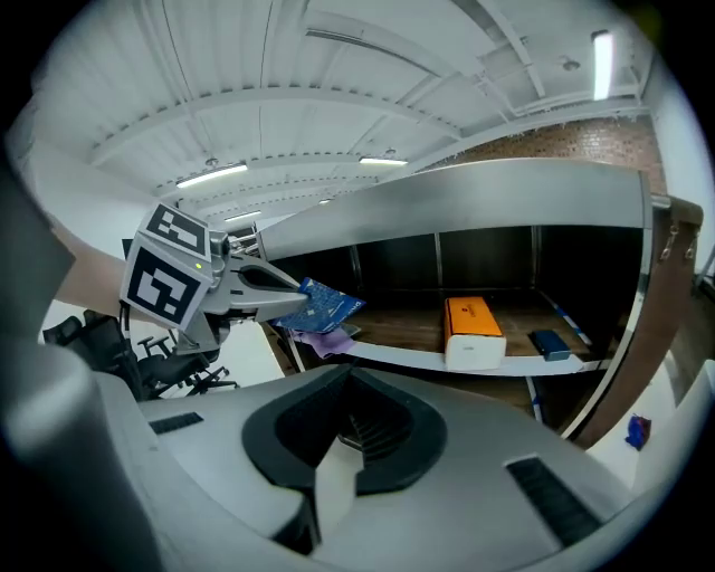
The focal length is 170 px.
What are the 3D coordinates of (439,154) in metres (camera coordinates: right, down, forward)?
(1.770, -2.720, 2.796)

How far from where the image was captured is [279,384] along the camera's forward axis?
0.075 metres

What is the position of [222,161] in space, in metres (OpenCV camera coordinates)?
(-2.287, -2.135, 2.075)

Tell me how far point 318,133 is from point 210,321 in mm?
3239

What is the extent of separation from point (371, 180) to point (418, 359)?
5.209 metres

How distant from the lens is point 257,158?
239.7cm

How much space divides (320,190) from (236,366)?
15.616ft

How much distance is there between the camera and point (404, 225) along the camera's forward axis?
0.208 m

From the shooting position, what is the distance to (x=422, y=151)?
117.33 inches

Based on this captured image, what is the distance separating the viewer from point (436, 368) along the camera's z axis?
11.13 inches

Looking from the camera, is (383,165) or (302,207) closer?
(383,165)

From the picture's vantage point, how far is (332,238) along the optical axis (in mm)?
270

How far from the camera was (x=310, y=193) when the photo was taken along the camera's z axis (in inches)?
183.99

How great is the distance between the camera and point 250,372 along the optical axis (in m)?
1.396

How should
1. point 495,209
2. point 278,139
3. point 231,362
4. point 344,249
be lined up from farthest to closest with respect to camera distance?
point 278,139
point 231,362
point 344,249
point 495,209

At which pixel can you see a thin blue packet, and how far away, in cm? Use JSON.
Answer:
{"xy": [321, 301], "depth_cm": 23.8}

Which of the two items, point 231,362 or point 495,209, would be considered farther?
point 231,362

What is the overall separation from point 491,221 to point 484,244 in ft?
1.498

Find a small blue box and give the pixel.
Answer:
(551,343)

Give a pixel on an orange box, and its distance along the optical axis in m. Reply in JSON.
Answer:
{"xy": [469, 322], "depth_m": 0.242}
